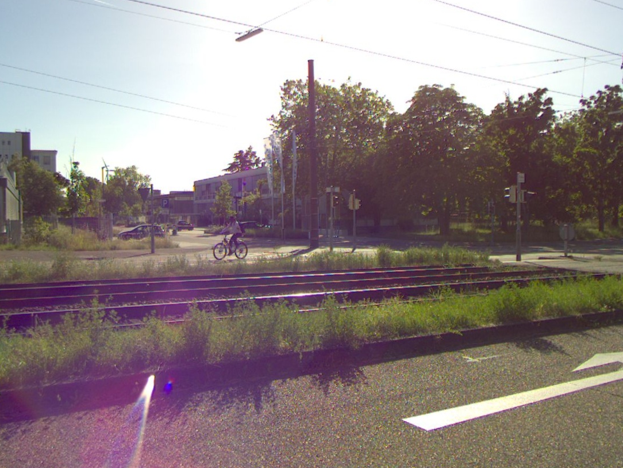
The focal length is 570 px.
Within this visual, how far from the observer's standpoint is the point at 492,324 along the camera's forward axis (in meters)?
7.61

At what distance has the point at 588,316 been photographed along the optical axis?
9.02 meters

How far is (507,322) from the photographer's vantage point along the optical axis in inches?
310

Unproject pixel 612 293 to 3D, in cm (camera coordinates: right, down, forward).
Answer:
(469, 90, 982)

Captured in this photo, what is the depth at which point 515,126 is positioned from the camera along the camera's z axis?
49194mm

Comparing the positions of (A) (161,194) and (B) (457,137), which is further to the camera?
(B) (457,137)

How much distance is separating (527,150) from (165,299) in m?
43.8

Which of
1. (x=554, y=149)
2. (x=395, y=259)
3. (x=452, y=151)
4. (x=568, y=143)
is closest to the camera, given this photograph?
(x=395, y=259)

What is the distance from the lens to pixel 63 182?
3091 centimetres

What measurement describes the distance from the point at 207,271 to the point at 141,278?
7.50 ft

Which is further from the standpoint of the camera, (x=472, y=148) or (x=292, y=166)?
(x=292, y=166)

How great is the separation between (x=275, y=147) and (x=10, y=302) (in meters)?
49.0

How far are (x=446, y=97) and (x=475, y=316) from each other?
4474 centimetres

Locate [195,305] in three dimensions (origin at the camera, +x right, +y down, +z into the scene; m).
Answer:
(-1.92, 1.14, 9.21)

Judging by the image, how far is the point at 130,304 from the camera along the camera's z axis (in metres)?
8.49

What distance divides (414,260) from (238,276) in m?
7.06

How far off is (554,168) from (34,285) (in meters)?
45.4

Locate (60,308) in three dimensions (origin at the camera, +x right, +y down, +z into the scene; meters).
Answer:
(-3.66, 1.05, 7.88)

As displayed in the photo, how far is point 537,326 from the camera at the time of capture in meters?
8.15

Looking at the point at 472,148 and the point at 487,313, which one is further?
the point at 472,148

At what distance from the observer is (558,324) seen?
8458mm

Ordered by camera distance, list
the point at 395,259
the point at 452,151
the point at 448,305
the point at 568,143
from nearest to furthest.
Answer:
the point at 448,305, the point at 395,259, the point at 452,151, the point at 568,143

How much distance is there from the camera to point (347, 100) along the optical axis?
6224 cm
